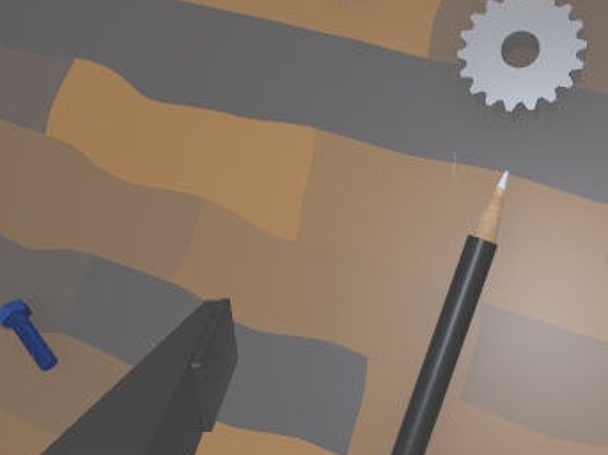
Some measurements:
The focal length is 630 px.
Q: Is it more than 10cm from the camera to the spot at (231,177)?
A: Yes.
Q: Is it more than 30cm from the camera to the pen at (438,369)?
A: No.
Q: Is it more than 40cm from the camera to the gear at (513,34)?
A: No.
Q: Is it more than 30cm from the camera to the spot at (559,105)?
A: No.
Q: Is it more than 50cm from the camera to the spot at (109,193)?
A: No.
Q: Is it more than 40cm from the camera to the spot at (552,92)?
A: No.
